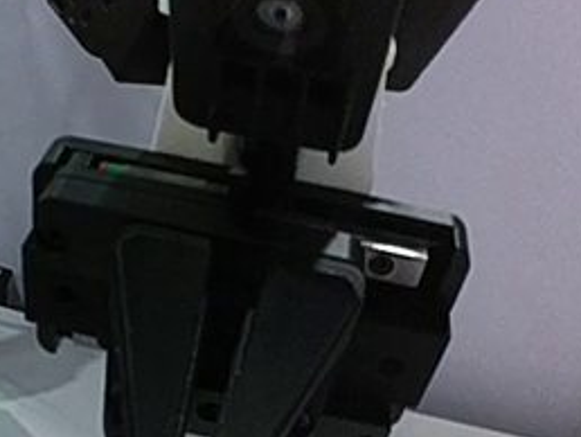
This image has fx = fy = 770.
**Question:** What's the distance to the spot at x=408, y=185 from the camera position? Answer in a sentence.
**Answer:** Measured from the camera, the spot at x=408, y=185 is 74.6 cm away.

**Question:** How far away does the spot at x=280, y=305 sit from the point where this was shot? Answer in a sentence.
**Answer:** Measured from the camera, the spot at x=280, y=305 is 14.9 cm away.

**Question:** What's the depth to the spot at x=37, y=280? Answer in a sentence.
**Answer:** From the lens, the spot at x=37, y=280 is about 17.9 cm away.

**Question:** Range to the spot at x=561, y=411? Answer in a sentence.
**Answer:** Relative to the camera, the spot at x=561, y=411 sits at a depth of 88.0 cm.

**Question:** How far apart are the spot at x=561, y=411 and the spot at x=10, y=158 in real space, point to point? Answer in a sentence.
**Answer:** The distance separating the spot at x=561, y=411 and the spot at x=10, y=158 is roughly 68.9 cm.

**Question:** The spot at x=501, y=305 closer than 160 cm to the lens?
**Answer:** yes

